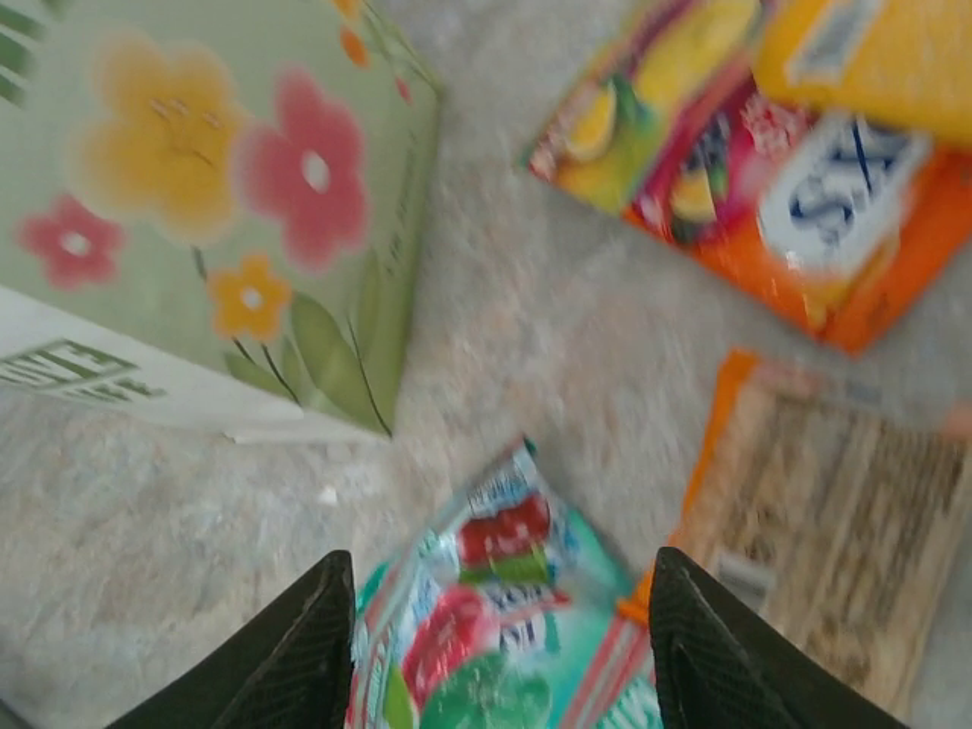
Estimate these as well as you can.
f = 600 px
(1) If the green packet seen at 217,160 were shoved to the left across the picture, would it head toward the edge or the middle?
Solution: The edge.
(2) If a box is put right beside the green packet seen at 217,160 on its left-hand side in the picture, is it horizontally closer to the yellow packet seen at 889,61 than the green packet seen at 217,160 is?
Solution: No.
